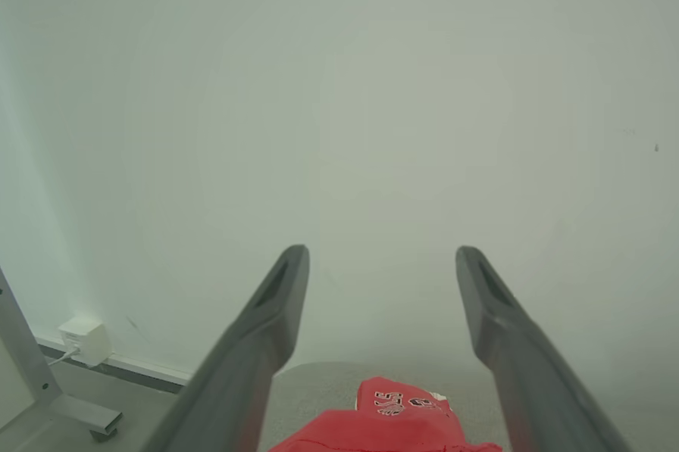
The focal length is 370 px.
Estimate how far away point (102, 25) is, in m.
0.54
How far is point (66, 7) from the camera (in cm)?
54.6
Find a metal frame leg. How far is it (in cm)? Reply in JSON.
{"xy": [20, 343], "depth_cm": 66.7}
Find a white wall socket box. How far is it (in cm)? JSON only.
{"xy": [84, 340], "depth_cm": 78.5}
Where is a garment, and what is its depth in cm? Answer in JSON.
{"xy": [383, 450], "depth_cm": 20.2}
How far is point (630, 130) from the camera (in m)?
0.40
